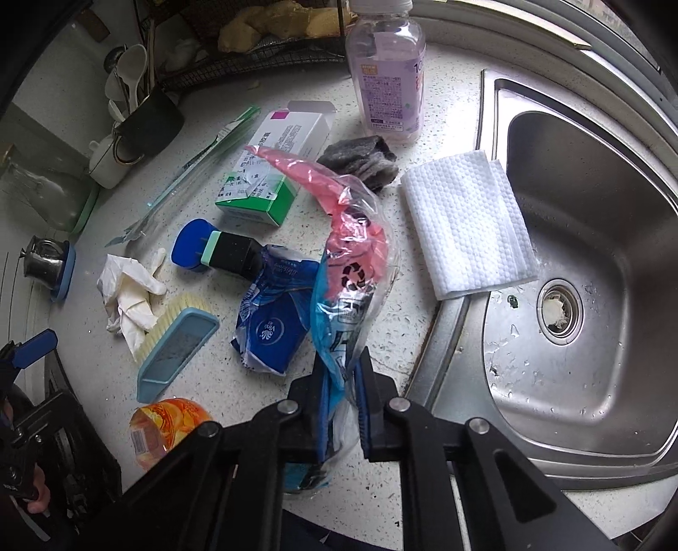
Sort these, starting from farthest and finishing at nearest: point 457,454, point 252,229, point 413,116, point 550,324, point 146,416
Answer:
point 550,324 > point 252,229 > point 413,116 > point 146,416 > point 457,454

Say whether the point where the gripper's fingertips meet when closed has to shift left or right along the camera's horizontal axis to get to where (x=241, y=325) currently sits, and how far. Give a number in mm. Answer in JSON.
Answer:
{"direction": "left", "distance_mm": 64}

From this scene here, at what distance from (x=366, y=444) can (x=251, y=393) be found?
12.2 centimetres

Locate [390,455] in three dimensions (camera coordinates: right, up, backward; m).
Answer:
(0.014, -0.049, -0.063)

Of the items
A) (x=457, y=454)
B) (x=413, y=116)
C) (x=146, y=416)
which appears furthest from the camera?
(x=413, y=116)

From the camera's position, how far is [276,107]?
229 millimetres

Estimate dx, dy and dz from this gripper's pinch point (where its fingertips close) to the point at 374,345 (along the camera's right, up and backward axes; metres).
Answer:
(0.019, 0.002, -0.025)

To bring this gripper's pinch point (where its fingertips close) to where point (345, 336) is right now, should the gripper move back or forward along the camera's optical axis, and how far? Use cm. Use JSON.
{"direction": "back", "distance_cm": 3.2}

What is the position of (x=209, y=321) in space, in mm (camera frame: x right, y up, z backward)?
(-96, -24, -168)

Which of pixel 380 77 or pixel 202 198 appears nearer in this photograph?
pixel 380 77

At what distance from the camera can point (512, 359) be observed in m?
0.29

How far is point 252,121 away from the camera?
0.706ft

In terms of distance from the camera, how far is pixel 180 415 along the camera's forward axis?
0.443ft

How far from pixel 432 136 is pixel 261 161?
5.61 inches

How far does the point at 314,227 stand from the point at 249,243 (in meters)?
0.05

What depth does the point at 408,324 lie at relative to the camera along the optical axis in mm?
153

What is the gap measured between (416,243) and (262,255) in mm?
105

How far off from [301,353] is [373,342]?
47mm

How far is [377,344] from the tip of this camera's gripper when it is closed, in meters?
0.03

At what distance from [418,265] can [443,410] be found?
0.306 ft

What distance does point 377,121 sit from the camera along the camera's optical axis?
0.16 meters

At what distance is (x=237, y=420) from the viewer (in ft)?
0.52

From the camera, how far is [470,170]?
0.478 ft

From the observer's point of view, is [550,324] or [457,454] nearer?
[457,454]

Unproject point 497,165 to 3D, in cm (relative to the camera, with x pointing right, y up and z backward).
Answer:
(11.2, 8.9, -14.7)

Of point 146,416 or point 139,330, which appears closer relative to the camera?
point 146,416

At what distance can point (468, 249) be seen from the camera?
14.3 cm
